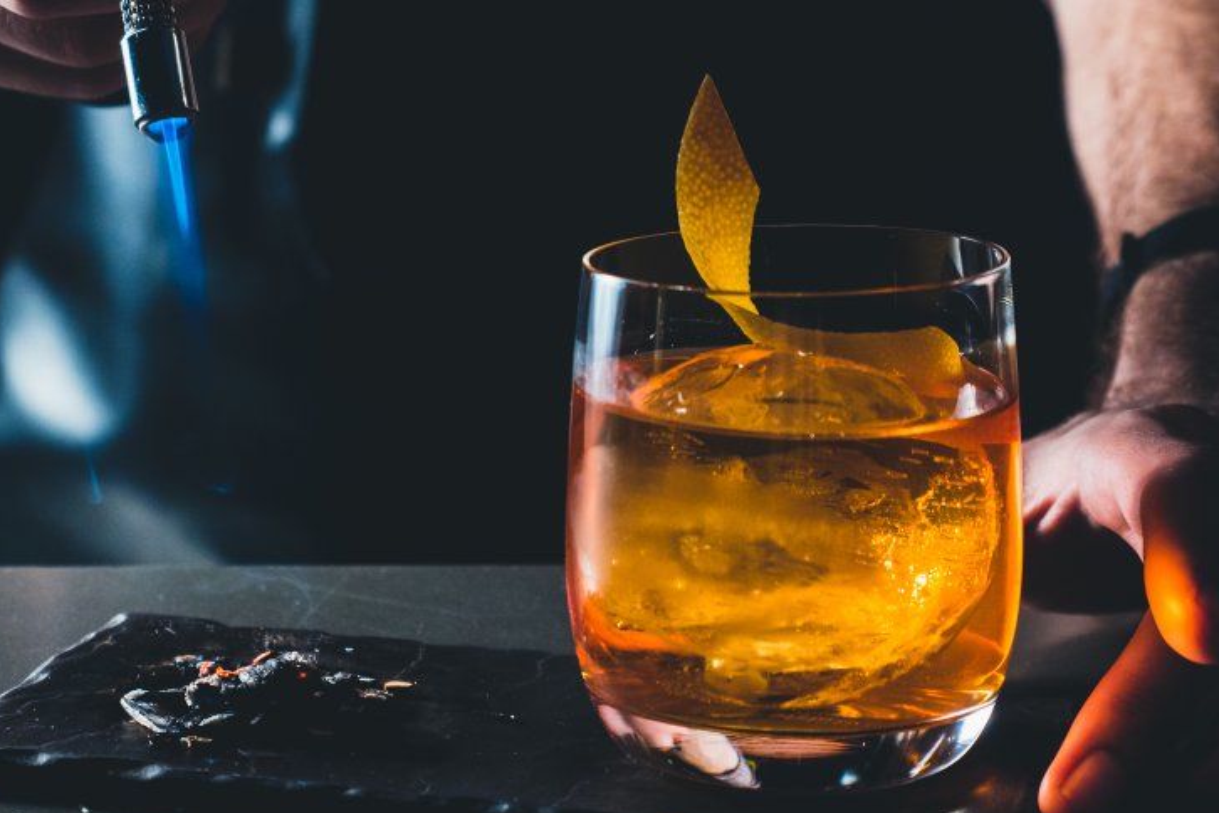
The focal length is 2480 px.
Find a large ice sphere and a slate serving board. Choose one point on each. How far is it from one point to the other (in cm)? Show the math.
Large ice sphere: at (789, 526), depth: about 42.8 cm
Slate serving board: at (496, 765), depth: about 46.0 cm
Gap across the image: about 6.9 cm
Depth gap = 46.0 - 42.8 = 3.2 cm
Straight-line distance = sqrt(gap across the image^2 + depth gap^2) = sqrt(6.9^2 + 3.2^2) = 7.6 cm
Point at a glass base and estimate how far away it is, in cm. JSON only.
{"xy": [796, 753], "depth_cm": 44.0}
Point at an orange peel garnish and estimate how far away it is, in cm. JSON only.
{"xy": [731, 254], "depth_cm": 45.2}
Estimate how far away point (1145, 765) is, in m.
0.448
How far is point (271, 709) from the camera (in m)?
0.477
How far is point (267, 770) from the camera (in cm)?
45.4
